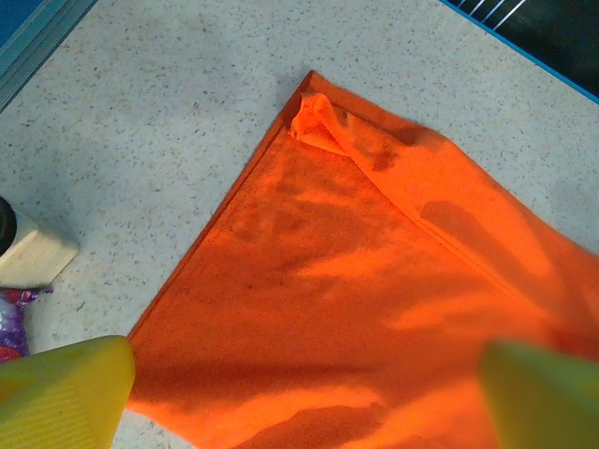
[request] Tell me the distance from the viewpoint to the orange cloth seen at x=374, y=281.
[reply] Somewhere near 331 mm.
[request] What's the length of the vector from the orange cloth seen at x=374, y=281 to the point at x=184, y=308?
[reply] Roughly 166 mm.
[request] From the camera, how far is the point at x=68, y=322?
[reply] It's roughly 266 mm from the lens.
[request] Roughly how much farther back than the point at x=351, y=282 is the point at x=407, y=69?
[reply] About 73 mm.
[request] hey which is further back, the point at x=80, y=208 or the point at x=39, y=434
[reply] My answer is the point at x=80, y=208.
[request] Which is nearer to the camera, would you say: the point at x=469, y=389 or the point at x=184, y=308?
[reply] Should be the point at x=184, y=308.
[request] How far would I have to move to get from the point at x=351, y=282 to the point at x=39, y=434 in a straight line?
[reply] Looks like 277 mm.
